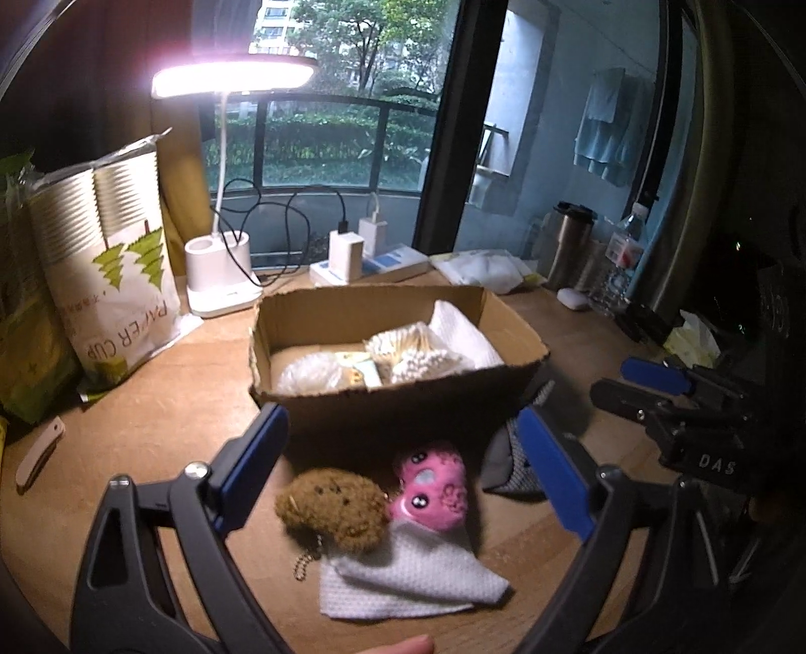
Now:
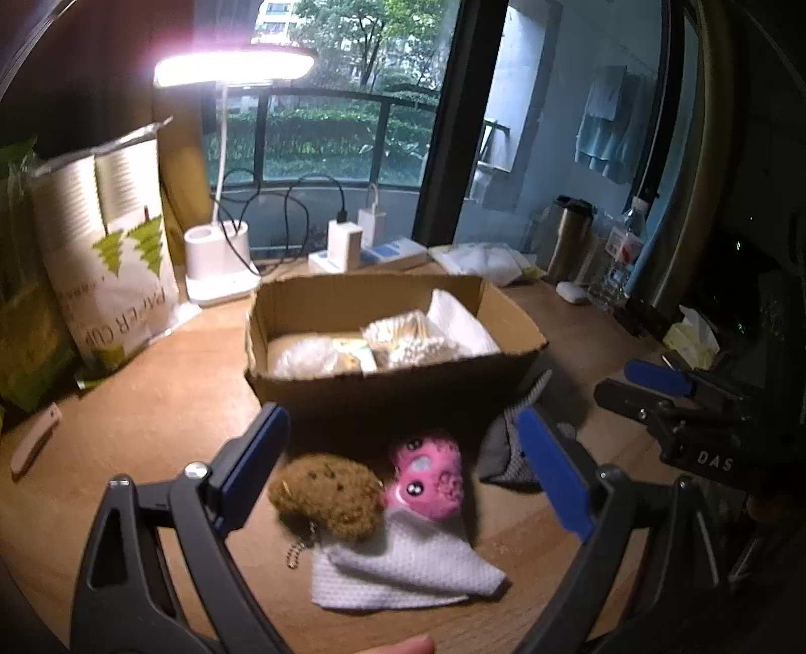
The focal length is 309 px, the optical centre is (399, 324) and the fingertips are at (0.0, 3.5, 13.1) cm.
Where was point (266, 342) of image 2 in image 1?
[269, 355]
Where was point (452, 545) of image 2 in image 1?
[457, 555]
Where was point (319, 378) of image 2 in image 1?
[323, 394]
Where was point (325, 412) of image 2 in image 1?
[329, 426]
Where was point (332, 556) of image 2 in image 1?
[339, 568]
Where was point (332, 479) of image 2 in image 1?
[338, 493]
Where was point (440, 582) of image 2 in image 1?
[445, 592]
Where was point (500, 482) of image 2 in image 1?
[504, 492]
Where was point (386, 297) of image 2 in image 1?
[388, 308]
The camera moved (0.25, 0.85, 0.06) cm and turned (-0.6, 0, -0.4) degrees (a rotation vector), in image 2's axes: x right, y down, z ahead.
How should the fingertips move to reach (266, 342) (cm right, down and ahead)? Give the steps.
Same point in image 1: (269, 355)
Lens distortion: small
Corrected for the turn = (269, 355) rotated by (0.6, 0, 0.4) degrees = (269, 351)
Shift in y = 351 − 342 = 9 px, too small to triangulate
Depth by eye ≈ 29.2 cm
Right of the camera ≈ -13.5 cm
Down from the camera ≈ 1.8 cm
From the fingertips = (right, down, depth) − fingertips = (-13.5, 1.8, 29.2) − (0.0, 3.5, 13.1) = (-13.5, -1.7, 16.1) cm
Between the fingers? no
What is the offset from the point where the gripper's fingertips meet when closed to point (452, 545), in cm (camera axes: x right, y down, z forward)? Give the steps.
Same point in image 1: (457, 555)
Lens distortion: too large to triangulate
Depth by eye ≈ 16.7 cm
Right of the camera ≈ 3.6 cm
Down from the camera ≈ 14.9 cm
From the fingertips = (right, down, depth) − fingertips = (3.6, 14.9, 16.7) − (0.0, 3.5, 13.1) = (3.6, 11.4, 3.6) cm
Between the fingers? no
